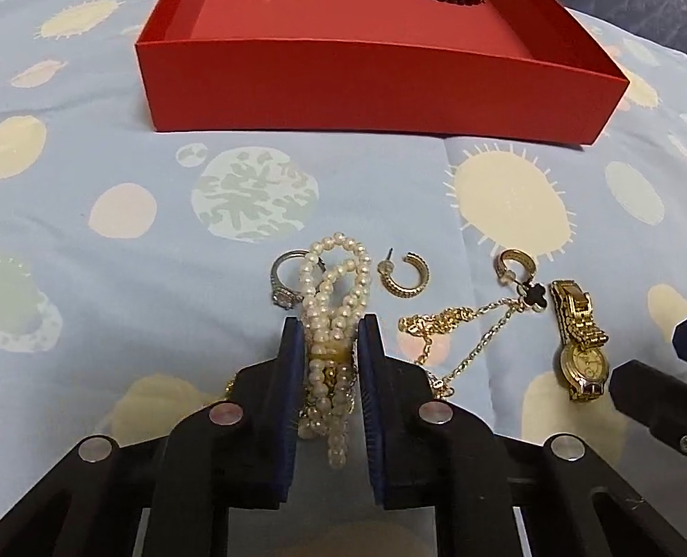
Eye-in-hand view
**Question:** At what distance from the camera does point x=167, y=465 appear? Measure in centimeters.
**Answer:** Roughly 6.6 cm from the viewpoint.

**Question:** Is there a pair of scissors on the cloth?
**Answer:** No, there are no scissors on the cloth.

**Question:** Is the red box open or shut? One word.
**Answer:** Open

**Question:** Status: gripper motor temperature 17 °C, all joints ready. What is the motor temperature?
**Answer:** The gripper motor temperature is 17 °C.

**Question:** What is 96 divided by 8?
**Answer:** 96 divided by 8 is 12.

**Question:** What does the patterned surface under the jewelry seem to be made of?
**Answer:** It seems to be made of fabric.

